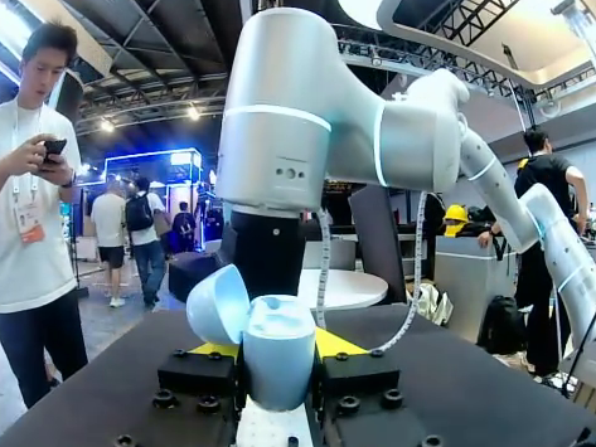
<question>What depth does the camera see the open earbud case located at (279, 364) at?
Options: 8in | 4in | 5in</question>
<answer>4in</answer>
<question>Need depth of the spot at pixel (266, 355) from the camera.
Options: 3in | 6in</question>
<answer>3in</answer>
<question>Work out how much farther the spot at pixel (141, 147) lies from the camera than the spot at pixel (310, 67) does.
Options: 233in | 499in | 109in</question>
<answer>233in</answer>
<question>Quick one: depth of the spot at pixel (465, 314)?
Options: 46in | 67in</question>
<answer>67in</answer>
